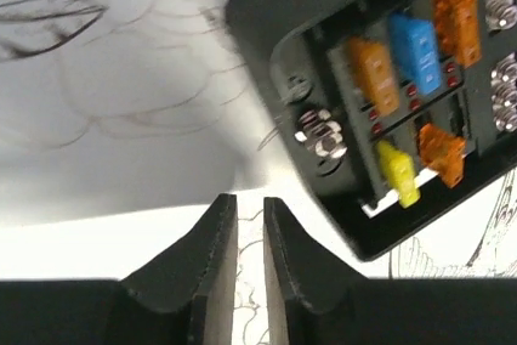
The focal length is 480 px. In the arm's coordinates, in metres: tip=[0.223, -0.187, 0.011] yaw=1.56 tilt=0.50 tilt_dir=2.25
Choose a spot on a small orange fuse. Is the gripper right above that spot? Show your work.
Small orange fuse: at (441, 151)
Going straight down, the gripper lands at: (226, 192)
Error right in the image ≈ 0.053 m
Error up in the image ≈ 0.024 m
Image right, in the arm's axes = (cos(yaw), sin(yaw)) = (cos(1.56), sin(1.56)) = (0.011, 1.000)
Image up, in the arm's axes = (-sin(yaw), cos(yaw)) = (-1.000, 0.011)
Move = error right · image right + error up · image up = 0.053 · (0.011, 1.000) + 0.024 · (-1.000, 0.011) = (-0.023, 0.053) m
Target = tip + move = (0.223, -0.187) + (-0.023, 0.053) = (0.200, -0.134) m
Length of the move = √((-0.023)² + 0.053²) = 0.058 m
Lined up (within 0.02 m)? 0.058 ≥ 0.02, so no
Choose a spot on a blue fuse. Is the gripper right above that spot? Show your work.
Blue fuse: at (414, 37)
Going straight down, the gripper lands at: (226, 192)
Error right in the image ≈ 0.035 m
Error up in the image ≈ 0.059 m
Image right, in the arm's axes = (cos(yaw), sin(yaw)) = (cos(1.56), sin(1.56)) = (0.011, 1.000)
Image up, in the arm's axes = (-sin(yaw), cos(yaw)) = (-1.000, 0.011)
Move = error right · image right + error up · image up = 0.035 · (0.011, 1.000) + 0.059 · (-1.000, 0.011) = (-0.059, 0.036) m
Target = tip + move = (0.223, -0.187) + (-0.059, 0.036) = (0.164, -0.151) m
Length of the move = √((-0.059)² + 0.036²) = 0.069 m
Lined up (within 0.02 m)? 0.069 ≥ 0.02, so no
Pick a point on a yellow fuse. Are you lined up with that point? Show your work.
Yellow fuse: at (397, 167)
Going straight down, the gripper lands at: (226, 192)
Error right in the image ≈ 0.038 m
Error up in the image ≈ 0.021 m
Image right, in the arm's axes = (cos(yaw), sin(yaw)) = (cos(1.56), sin(1.56)) = (0.011, 1.000)
Image up, in the arm's axes = (-sin(yaw), cos(yaw)) = (-1.000, 0.011)
Move = error right · image right + error up · image up = 0.038 · (0.011, 1.000) + 0.021 · (-1.000, 0.011) = (-0.021, 0.038) m
Target = tip + move = (0.223, -0.187) + (-0.021, 0.038) = (0.202, -0.149) m
Length of the move = √((-0.021)² + 0.038²) = 0.043 m
Lined up (within 0.02 m)? 0.043 ≥ 0.02, so no
